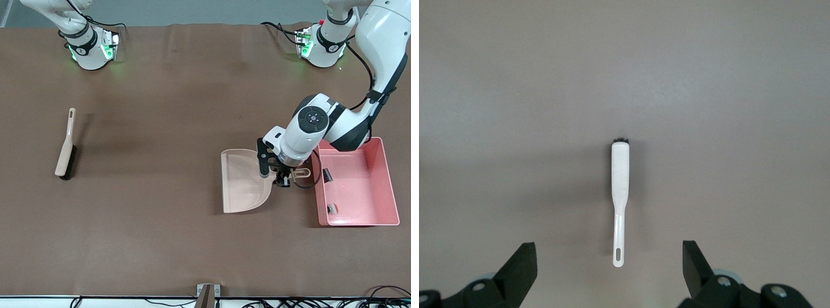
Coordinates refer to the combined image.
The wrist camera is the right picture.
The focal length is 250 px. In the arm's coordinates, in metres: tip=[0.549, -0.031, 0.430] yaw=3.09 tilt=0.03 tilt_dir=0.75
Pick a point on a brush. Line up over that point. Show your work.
Brush: at (619, 174)
Where the gripper would land: (623, 158)
Offset right in the image ≈ -0.009 m
Offset up in the image ≈ -0.037 m
Image right, in the arm's axes = (cos(yaw), sin(yaw)) = (cos(3.09), sin(3.09)) = (-0.999, 0.052)
Image up, in the arm's axes = (-sin(yaw), cos(yaw)) = (-0.052, -0.999)
Move = offset right × image right + offset up × image up = -0.009 × (-0.999, 0.052) + (-0.037) × (-0.052, -0.999) = (0.011, 0.036) m
Goal = tip + move = (0.549, -0.031) + (0.011, 0.036) = (0.560, 0.005) m
Length of the move = √(0.011² + 0.036²) = 0.038 m
Lined up before the move (within 0.02 m)? 0.038 ≥ 0.02, so no
